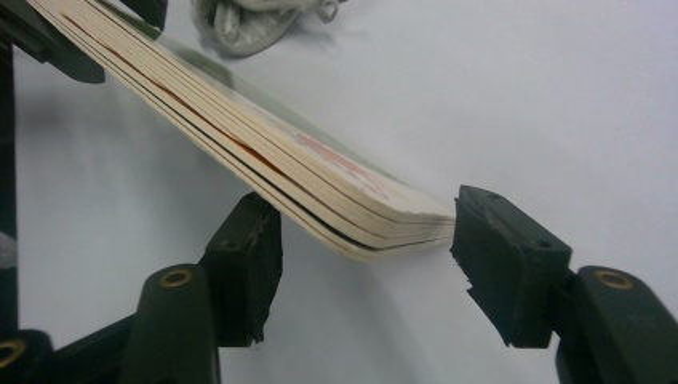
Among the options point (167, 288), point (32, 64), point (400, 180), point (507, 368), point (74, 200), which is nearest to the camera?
point (167, 288)

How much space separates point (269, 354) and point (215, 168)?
4.69 inches

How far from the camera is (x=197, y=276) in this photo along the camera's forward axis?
0.223ft

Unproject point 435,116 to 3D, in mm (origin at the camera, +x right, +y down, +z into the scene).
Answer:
(62, -48, 222)

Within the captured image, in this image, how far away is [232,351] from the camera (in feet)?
0.53

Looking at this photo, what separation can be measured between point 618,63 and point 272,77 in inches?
9.35

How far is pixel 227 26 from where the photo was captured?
27.2 cm

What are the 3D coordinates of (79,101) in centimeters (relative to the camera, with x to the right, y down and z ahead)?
(-20.9, -7.3, 27.8)

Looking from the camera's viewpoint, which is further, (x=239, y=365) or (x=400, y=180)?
(x=400, y=180)

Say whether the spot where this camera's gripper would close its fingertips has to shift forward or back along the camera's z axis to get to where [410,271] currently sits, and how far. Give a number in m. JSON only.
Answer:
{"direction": "forward", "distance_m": 0.058}

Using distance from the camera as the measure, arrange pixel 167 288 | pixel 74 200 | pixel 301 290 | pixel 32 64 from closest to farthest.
pixel 167 288
pixel 301 290
pixel 74 200
pixel 32 64

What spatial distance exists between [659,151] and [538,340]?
0.18m

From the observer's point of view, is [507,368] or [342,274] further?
[342,274]

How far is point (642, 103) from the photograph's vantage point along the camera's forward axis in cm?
20.8

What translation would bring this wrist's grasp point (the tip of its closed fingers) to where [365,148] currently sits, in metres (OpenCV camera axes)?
(0.008, -0.033, 0.103)

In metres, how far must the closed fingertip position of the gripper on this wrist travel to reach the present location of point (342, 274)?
0.07

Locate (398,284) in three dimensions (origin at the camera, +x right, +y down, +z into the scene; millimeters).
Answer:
(29, 45, 168)

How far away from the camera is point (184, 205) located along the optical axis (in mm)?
209

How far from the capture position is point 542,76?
9.04 inches

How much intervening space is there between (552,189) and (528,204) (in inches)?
0.65

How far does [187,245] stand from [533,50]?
262 mm

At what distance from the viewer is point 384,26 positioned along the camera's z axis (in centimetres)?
28.2

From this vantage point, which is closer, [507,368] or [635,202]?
[507,368]

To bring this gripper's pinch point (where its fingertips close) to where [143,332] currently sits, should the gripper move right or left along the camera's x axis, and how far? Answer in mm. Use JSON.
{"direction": "left", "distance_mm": 40}

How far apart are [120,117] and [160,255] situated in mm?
132

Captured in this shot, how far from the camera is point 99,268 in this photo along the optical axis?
192 mm

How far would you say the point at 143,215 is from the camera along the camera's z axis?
0.685ft
